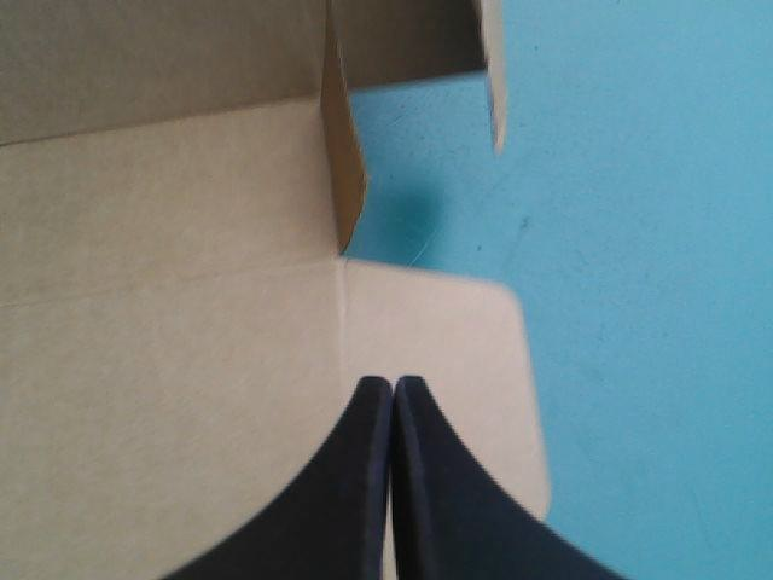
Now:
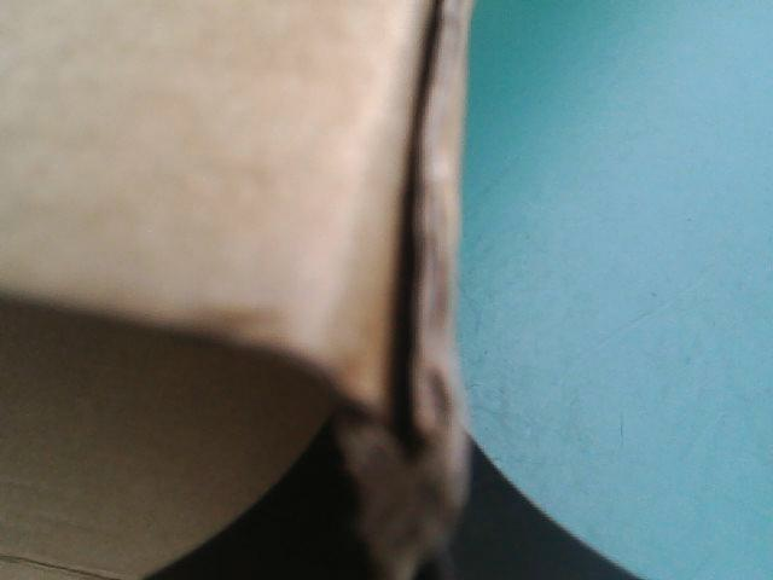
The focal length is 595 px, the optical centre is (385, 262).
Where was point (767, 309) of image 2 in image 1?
[463, 116]
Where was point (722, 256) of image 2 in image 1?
[439, 92]
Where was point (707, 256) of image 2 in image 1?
[431, 93]
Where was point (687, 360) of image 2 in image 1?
[424, 147]
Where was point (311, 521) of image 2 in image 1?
on the gripper
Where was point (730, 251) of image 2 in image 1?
[442, 89]
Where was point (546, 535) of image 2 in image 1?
on the gripper
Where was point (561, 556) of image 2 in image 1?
on the gripper
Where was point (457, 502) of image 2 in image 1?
on the gripper
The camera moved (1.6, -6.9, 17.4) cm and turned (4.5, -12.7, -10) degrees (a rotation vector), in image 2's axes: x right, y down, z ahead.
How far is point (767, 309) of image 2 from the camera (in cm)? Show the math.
In image 1: (463, 116)
Lens distortion: small
Corrected for the turn = (463, 116) rotated by (-4.5, 12.7, 10) degrees = (622, 186)
Disparity in x = 622 − 767 = -145 px
Pixels from centre = 622 − 385 = 237 px
Depth = (focal length × move right − pixels from centre × move ahead) ÷ disparity = (595 × 1.6 − 237 × 17.4) ÷ (-145) = (952 − 4123.8) ÷ (-145) = -3171.8 ÷ (-145) = 21.9 cm
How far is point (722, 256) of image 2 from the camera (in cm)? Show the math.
In image 1: (439, 92)
Lens distortion: small
Corrected for the turn = (439, 92) rotated by (-4.5, 12.7, 10) degrees = (600, 158)
Disparity in x = 600 − 722 = -122 px
Pixels from centre = 600 − 385 = 215 px
Depth = (focal length × move right − pixels from centre × move ahead) ÷ disparity = (595 × 1.6 − 215 × 17.4) ÷ (-122) = (952 − 3741) ÷ (-122) = -2789 ÷ (-122) = 22.9 cm
